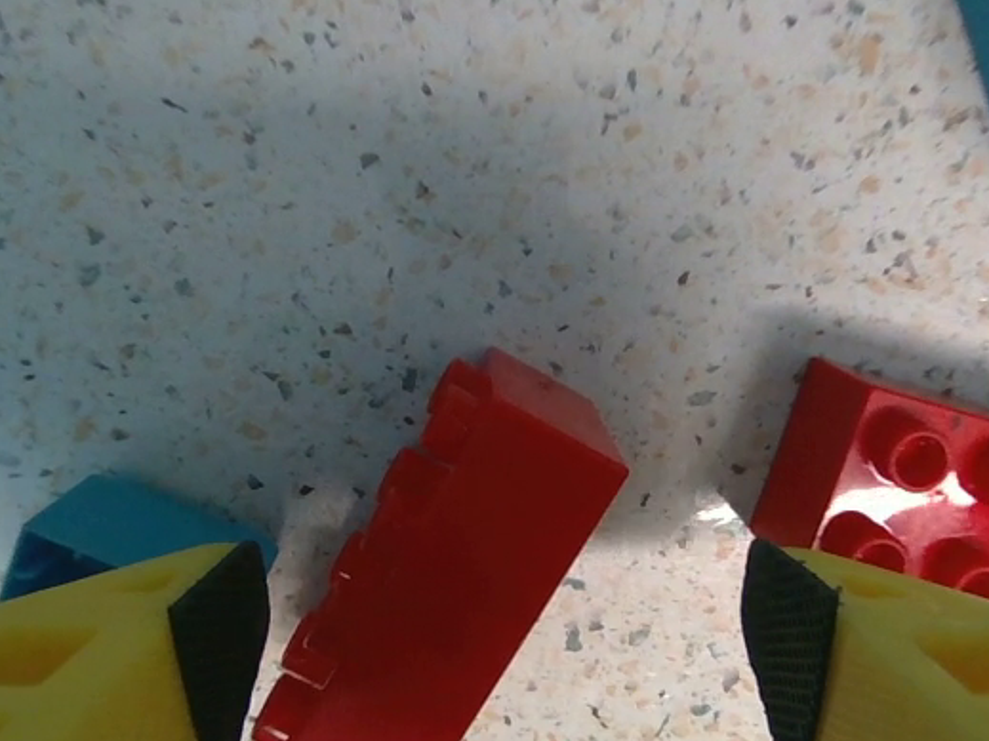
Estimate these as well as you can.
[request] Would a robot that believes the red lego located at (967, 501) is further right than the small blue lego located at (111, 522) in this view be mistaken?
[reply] no
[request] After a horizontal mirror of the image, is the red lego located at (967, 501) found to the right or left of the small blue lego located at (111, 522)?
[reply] left
